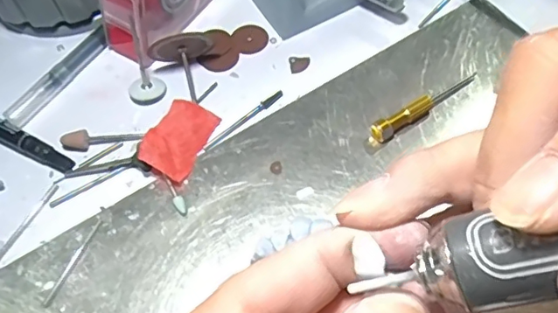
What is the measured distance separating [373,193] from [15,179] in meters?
0.203

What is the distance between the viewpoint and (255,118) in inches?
10.81

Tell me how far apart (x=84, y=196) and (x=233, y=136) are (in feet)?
0.253

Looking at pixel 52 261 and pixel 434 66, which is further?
pixel 434 66

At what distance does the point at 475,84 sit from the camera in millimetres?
275

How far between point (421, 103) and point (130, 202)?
0.486 ft

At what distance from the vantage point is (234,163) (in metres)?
0.262

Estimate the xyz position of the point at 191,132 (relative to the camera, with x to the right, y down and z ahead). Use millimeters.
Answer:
(-43, -12, 268)

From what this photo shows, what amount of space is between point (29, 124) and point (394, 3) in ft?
0.656

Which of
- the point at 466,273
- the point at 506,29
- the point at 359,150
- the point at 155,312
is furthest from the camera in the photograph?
the point at 506,29

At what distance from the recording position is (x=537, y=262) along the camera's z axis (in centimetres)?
10.3

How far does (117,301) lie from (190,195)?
0.184 feet

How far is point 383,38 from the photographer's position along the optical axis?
294mm

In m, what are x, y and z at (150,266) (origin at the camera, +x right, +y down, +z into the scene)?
(-0.056, 0.048, 0.239)

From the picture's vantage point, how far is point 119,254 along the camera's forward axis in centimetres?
24.3

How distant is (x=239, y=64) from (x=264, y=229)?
0.320 feet

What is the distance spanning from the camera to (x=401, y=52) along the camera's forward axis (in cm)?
29.0

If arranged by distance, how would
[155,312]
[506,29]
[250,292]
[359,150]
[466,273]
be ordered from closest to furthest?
[466,273] < [250,292] < [155,312] < [359,150] < [506,29]

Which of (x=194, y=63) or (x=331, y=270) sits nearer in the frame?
(x=331, y=270)

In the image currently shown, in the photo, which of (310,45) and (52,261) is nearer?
(52,261)

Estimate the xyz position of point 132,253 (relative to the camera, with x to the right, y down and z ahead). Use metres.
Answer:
(-0.066, 0.043, 0.243)

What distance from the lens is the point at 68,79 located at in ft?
0.960

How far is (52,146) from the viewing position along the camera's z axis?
0.882ft
